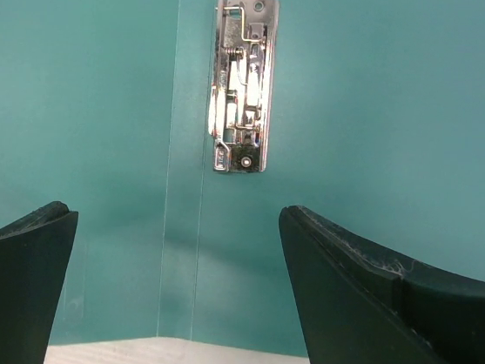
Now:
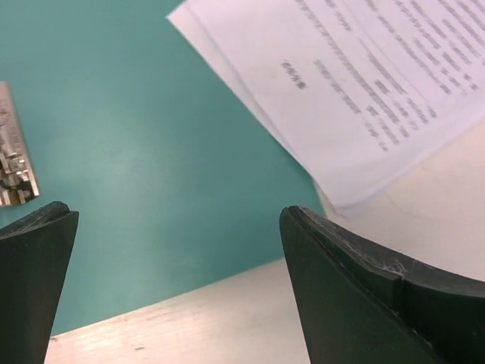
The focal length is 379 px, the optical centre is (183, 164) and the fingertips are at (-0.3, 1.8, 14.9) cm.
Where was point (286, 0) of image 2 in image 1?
out of view
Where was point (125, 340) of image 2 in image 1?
[259, 359]
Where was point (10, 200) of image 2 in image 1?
[228, 164]
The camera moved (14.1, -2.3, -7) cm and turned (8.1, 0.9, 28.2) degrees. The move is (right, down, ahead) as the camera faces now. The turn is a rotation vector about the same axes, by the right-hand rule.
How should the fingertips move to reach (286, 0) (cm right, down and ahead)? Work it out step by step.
Same point in image 1: out of view, so can't triangulate
Depth ≈ 29.2 cm
Right of the camera = (x - centre x) · depth / focal length = (286 - 183) · 29.2 / 379 = 7.9 cm
Down from the camera = (y - centre y) · depth / focal length = (0 - 164) · 29.2 / 379 = -12.6 cm
Offset = (right, down, depth) - fingertips = (7.9, -12.6, 29.2) - (-0.3, 1.8, 14.9) = (8.2, -14.4, 14.3) cm
Would the fingertips close on that exact spot? no
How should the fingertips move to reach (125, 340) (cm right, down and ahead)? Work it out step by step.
Same point in image 1: (259, 359)
Lens distortion: small
With the camera's turn undone = (259, 359) rotated by (-8.1, -0.9, -28.2) degrees = (361, 365)
Parallax in x = 361 - 125 = 236 px
Pixels from centre = 361 - 183 = 178 px
Depth = (focal length · move right - pixels from centre · move ahead) / parallax = (379 · 14.1 - 178 · (-7)) / 236 = (5343.9 - (-1246)) / 236 = 6589.9 / 236 = 27.9 cm
Right of the camera = (x - centre x) · depth / focal length = (125 - 183) · 27.9 / 379 = -4.3 cm
Down from the camera = (y - centre y) · depth / focal length = (340 - 164) · 27.9 / 379 = 13.0 cm
Offset = (right, down, depth) - fingertips = (-4.3, 13.0, 27.9) - (-0.3, 1.8, 14.9) = (-4.0, 11.2, 13.0) cm
Would the fingertips close on that exact spot? no
